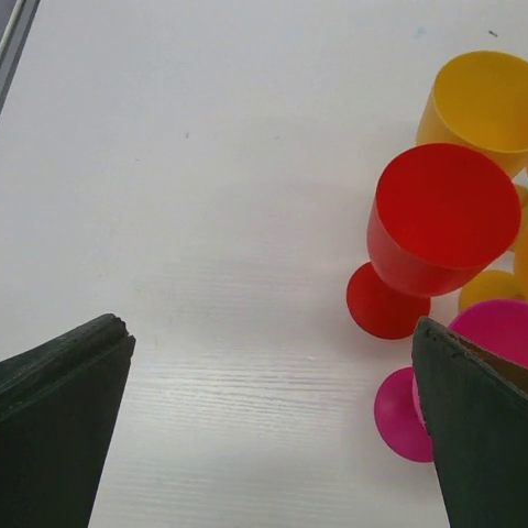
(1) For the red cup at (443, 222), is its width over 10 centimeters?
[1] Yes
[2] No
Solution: [2] No
